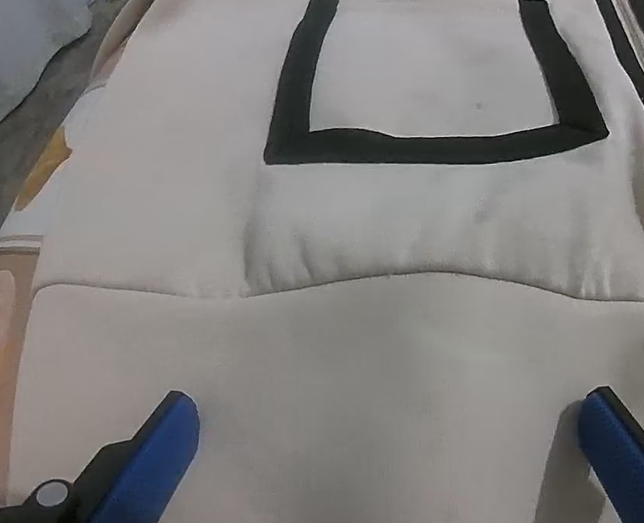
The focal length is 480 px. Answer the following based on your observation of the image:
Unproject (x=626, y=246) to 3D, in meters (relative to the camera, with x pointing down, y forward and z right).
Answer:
(-0.005, 0.118, 0.089)

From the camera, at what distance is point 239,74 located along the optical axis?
0.609 feet

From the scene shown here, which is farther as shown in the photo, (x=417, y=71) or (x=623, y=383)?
(x=417, y=71)

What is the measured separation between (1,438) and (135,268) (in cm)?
7.9

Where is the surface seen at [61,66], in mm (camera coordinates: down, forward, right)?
(-560, 1151, -783)

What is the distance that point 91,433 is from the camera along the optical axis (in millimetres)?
114

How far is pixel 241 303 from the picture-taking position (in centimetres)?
13.1

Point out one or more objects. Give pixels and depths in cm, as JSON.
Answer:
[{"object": "cream jacket", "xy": [431, 253], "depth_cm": 13.2}]

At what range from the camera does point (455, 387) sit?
0.365 ft

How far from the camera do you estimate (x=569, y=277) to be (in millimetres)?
119

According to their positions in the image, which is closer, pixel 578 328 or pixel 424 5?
pixel 578 328

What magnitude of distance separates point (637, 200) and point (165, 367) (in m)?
0.15

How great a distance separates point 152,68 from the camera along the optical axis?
0.19 m

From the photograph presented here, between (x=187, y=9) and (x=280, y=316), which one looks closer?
(x=280, y=316)

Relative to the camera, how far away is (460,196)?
13.9cm

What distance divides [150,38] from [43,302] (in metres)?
0.14

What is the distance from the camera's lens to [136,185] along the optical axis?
0.16m

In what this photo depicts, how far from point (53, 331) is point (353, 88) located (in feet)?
0.44
